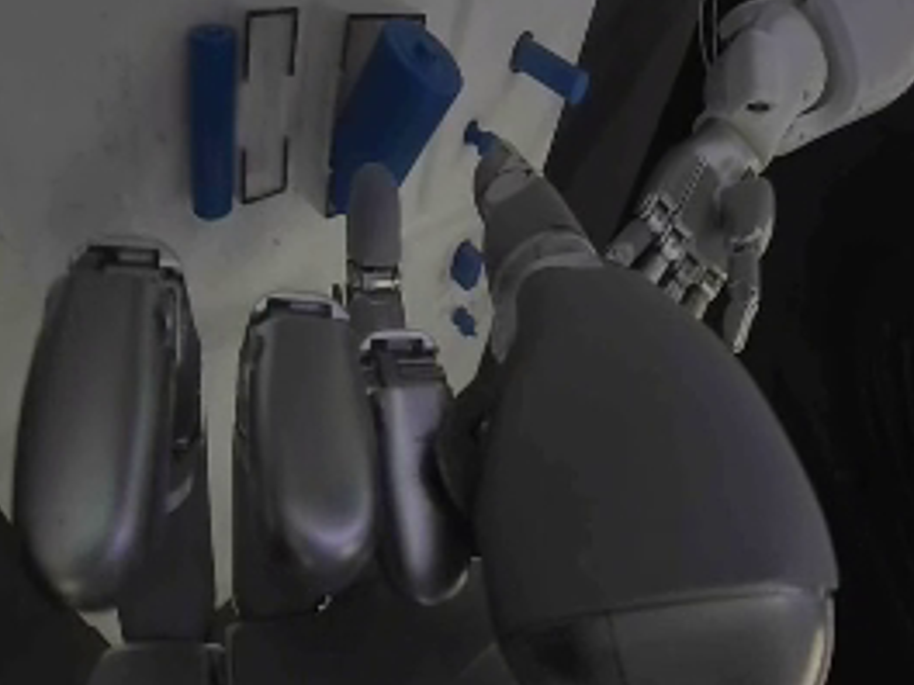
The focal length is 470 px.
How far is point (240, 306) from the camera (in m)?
0.187
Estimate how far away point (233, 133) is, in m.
0.141
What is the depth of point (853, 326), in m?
0.766
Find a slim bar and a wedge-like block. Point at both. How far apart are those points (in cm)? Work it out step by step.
Slim bar: at (205, 115), depth ≈ 12.7 cm
Wedge-like block: at (389, 102), depth ≈ 16.1 cm
Difference in the image plane ≈ 5.4 cm
Depth difference = 16.1 - 12.7 = 3.4 cm
Distance = √(difference in the image plane² + depth difference²) = √(5.4² + 3.4²) = 6.4 cm
